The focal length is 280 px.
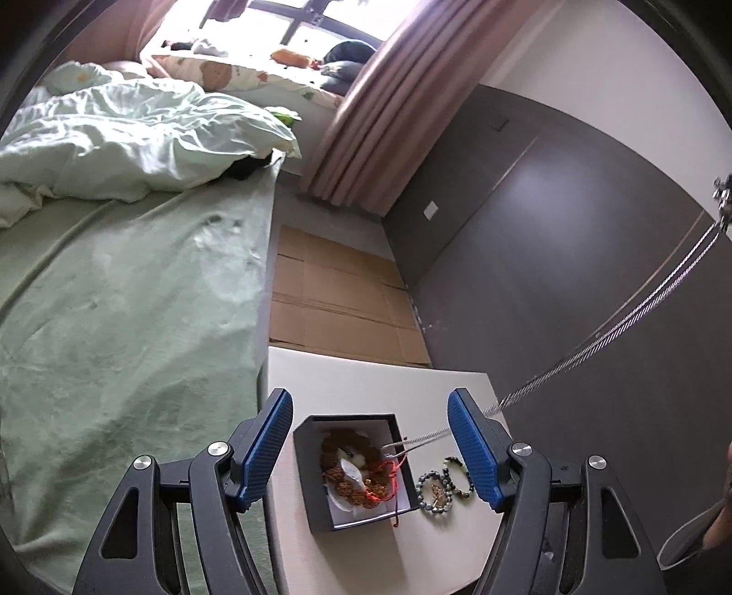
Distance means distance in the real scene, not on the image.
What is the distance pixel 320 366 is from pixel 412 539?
0.252 metres

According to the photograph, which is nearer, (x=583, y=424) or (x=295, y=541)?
(x=295, y=541)

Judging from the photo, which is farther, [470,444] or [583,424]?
[583,424]

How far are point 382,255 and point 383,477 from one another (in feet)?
4.532

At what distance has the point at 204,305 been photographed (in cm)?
32.0

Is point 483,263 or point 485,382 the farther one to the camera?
point 483,263

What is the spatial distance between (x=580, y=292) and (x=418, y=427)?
661 millimetres

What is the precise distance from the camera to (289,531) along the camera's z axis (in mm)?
206

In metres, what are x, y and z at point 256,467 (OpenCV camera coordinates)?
(-0.034, 0.045, 0.072)

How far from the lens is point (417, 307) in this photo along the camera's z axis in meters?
1.325

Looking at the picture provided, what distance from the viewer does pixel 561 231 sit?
28.67 inches

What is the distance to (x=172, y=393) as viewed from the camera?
23.0cm

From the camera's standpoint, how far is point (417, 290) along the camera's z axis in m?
1.350

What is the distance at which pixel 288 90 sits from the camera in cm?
107.0

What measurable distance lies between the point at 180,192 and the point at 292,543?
1.905ft

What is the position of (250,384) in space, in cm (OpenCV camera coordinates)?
(-13.5, 7.6, 29.9)

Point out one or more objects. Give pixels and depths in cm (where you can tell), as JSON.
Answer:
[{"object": "brown bead bracelet", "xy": [341, 480]}, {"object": "red cord", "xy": [395, 465]}, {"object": "chain", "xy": [631, 320]}, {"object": "dark wall panel", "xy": [549, 256], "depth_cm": 76.6}, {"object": "black jewelry box", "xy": [320, 512], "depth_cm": 20.4}, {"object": "white table", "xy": [347, 375], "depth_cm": 37.3}]

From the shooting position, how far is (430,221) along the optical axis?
53.38 inches
